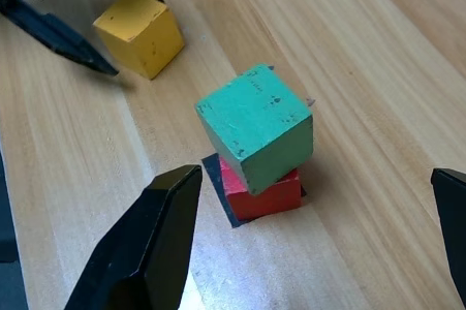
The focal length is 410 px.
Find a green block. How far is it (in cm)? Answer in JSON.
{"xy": [257, 124], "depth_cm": 19.0}
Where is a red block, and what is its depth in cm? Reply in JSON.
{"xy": [282, 196], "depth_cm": 23.0}
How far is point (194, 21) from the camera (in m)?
0.333
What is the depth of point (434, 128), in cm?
26.8
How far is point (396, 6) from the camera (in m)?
0.325
